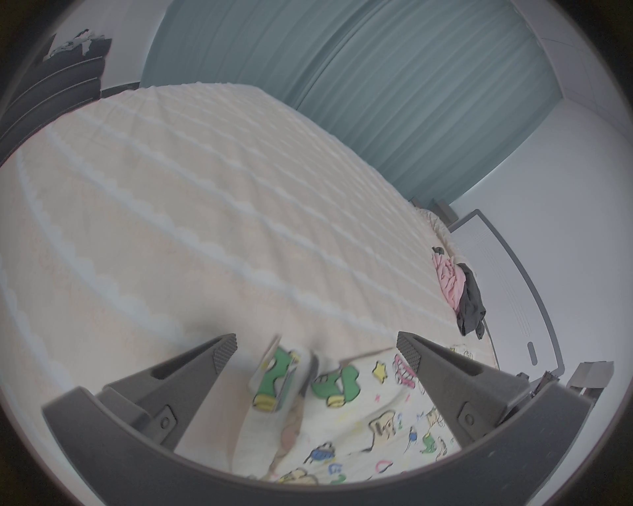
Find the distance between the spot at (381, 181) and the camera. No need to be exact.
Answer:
roughly 37 in
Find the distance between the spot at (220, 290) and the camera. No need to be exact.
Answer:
roughly 5 in
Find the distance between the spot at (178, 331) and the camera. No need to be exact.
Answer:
roughly 4 in
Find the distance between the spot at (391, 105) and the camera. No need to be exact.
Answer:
roughly 37 in
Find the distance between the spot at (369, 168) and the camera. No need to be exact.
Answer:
roughly 36 in
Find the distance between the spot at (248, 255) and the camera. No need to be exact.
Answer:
roughly 7 in
